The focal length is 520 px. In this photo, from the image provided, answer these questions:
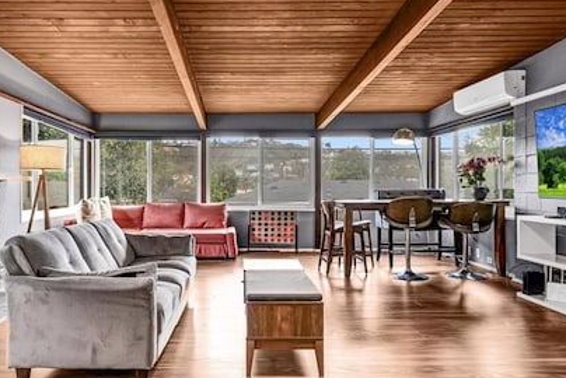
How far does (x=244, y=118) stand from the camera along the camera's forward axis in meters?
8.64

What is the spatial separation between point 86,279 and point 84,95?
5.22 meters

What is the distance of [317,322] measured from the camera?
2965 mm

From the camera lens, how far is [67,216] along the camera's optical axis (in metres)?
7.32

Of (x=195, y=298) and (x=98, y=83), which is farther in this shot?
(x=98, y=83)

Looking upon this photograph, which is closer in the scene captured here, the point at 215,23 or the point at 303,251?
the point at 215,23

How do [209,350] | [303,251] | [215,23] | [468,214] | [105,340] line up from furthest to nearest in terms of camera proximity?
[303,251] → [468,214] → [215,23] → [209,350] → [105,340]

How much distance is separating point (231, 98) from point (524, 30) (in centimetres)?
410

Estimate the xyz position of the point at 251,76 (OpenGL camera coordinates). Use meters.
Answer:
(-0.39, 1.39, -6.29)

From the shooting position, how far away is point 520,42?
5.02 meters

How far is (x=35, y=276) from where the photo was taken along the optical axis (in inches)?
114

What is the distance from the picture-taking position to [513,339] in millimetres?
3660

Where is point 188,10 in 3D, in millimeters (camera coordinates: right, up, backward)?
(-781, 1475, -4190)

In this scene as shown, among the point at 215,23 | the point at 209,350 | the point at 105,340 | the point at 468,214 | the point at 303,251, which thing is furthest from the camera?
the point at 303,251

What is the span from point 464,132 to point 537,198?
2.45 metres

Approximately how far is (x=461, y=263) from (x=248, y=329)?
4.53m

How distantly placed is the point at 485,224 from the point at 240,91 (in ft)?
11.7

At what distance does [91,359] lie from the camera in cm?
280

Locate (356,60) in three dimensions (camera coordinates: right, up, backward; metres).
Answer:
(0.82, 1.42, -5.68)

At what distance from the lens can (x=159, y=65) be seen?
5839mm

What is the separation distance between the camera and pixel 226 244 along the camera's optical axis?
7537 millimetres

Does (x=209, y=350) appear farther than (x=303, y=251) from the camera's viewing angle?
No

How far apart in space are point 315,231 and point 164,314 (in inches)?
224
